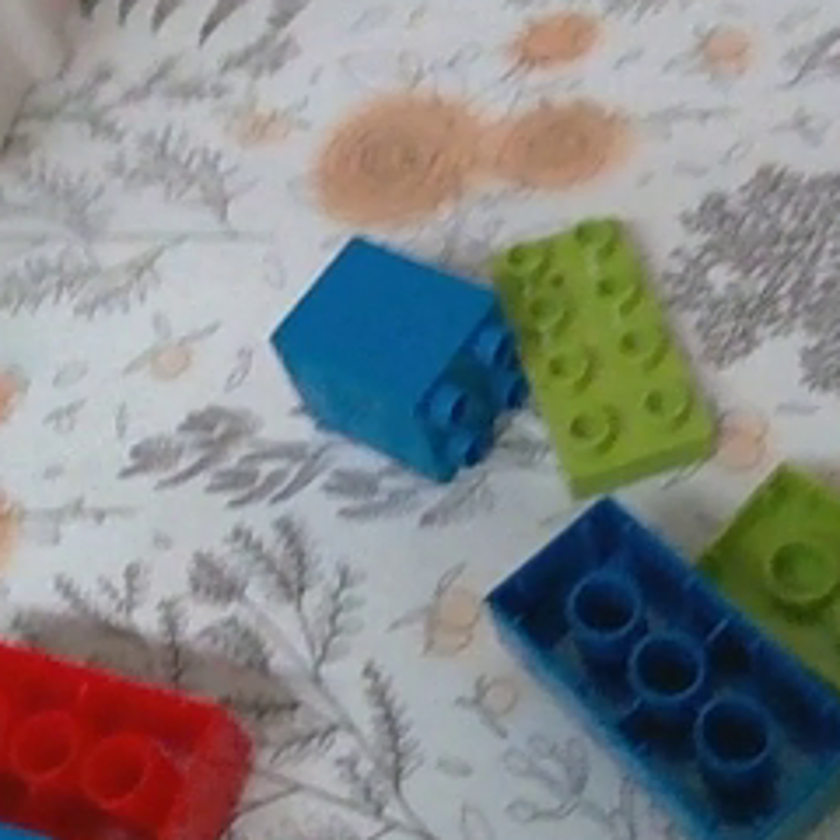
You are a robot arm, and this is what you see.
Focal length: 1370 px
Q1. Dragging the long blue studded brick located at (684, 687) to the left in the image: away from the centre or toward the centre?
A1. toward the centre

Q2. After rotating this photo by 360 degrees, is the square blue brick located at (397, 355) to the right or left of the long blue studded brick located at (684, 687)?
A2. left

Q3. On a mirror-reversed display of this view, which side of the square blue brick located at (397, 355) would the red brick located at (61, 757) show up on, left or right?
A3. right

